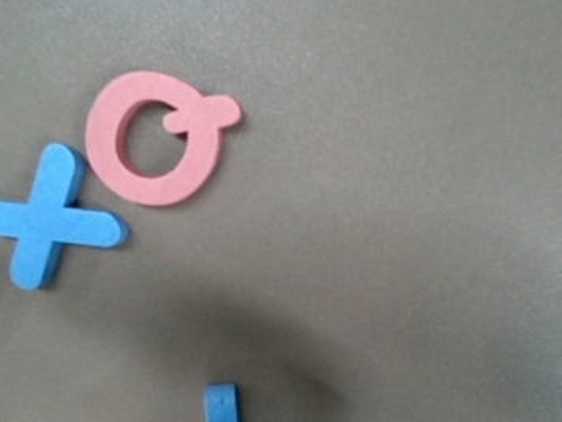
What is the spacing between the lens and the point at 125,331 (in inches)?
6.39

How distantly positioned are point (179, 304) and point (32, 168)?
0.052 meters

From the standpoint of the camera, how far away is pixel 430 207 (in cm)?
15.9

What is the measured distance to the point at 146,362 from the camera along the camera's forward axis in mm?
163

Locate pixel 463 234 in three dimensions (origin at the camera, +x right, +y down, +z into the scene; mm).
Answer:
(47, 6, 160)

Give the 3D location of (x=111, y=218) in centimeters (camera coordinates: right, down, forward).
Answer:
(-4.3, 0.2, 15.3)

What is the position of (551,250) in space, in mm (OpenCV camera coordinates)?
(70, 10, 160)

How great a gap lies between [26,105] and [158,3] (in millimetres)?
43

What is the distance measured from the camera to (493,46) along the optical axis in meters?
0.156

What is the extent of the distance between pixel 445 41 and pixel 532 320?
7.5cm

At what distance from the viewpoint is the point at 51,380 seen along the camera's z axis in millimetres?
163

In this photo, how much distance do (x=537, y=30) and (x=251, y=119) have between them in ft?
0.241

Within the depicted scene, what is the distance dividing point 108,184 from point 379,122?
0.070 metres

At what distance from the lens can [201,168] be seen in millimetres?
151

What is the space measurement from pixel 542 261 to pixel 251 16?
0.318ft

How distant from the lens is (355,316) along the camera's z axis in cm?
16.2

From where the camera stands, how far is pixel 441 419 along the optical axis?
0.537 feet

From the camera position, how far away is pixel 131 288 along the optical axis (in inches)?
6.35
